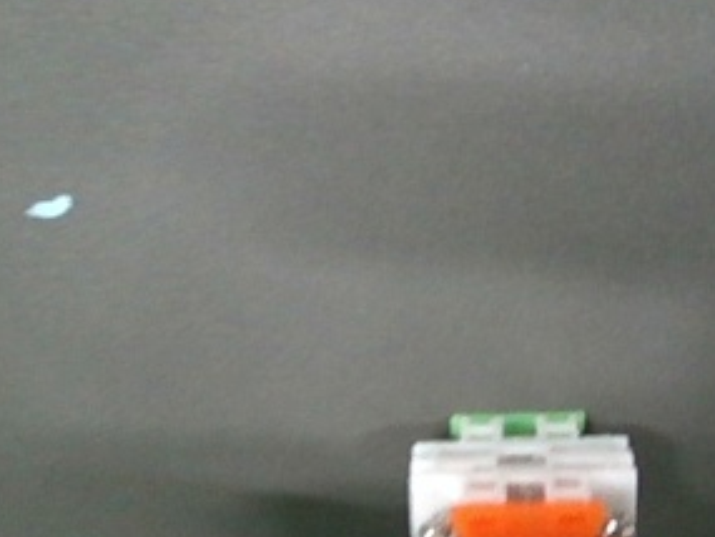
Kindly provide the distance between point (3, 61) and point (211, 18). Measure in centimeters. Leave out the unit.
3.4
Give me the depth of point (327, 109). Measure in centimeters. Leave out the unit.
15.5
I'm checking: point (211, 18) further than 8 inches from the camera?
no
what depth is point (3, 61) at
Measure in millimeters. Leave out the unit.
158
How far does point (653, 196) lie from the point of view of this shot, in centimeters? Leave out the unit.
15.4
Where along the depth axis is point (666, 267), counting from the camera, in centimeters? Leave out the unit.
15.8
